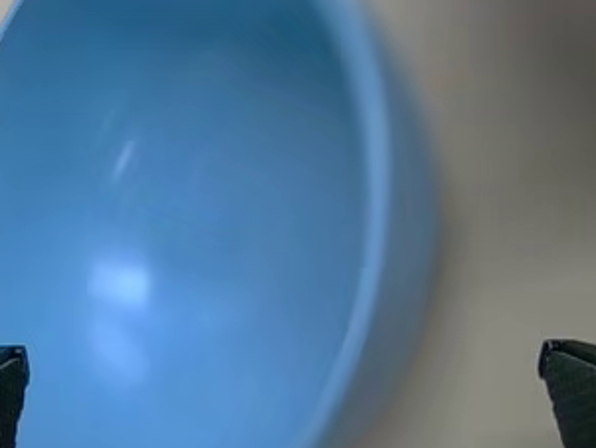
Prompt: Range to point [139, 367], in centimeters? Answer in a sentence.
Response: From where the picture was taken, point [139, 367] is about 21.2 centimeters away.

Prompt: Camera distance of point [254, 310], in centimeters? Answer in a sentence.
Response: Seen from the camera, point [254, 310] lies at a depth of 20.0 centimeters.

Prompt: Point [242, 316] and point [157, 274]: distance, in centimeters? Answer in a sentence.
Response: A straight line from point [242, 316] to point [157, 274] would be 3.3 centimeters long.

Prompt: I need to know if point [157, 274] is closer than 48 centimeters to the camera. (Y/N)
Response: Y.

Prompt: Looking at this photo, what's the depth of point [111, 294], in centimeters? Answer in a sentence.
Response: The camera sees point [111, 294] at a depth of 22.2 centimeters.

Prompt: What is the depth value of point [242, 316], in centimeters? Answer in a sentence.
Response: The camera is separated from point [242, 316] by 20.2 centimeters.

